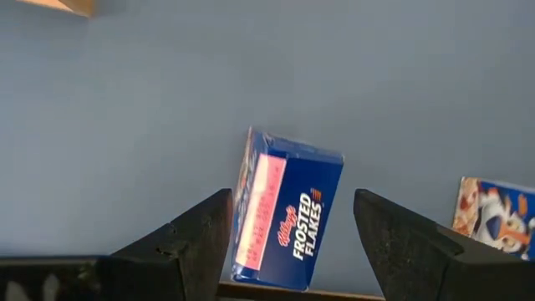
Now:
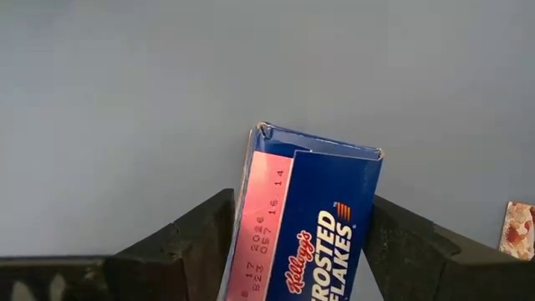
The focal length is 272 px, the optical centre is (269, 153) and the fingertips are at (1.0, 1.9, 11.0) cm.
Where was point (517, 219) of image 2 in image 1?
[467, 191]
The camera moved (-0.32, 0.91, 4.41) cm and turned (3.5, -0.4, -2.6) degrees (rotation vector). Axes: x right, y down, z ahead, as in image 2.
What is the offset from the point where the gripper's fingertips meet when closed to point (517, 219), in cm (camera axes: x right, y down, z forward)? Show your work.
Same point in image 1: (467, 191)
Lens distortion: small
With the camera's turn undone = (467, 191) rotated by (-3.5, 0.4, 2.6) degrees = (470, 218)
Disparity in x = 470 − 517 = -47 px
Pixels from centre = 470 − 269 = 201 px
Depth = (focal length × move right − pixels from centre × move ahead) / disparity = (272 × (-0.32) − 201 × 4.41) / (-47) = (-87.04 − 886.41) / (-47) = -973.45 / (-47) = 20.7 cm
Right of the camera ≈ 19.1 cm
Down from the camera ≈ 5.1 cm
From the fingertips = (right, down, depth) − fingertips = (19.1, 5.1, 20.7) − (1.0, 1.9, 11.0) = (18.1, 3.2, 9.7) cm
Between the fingers? no
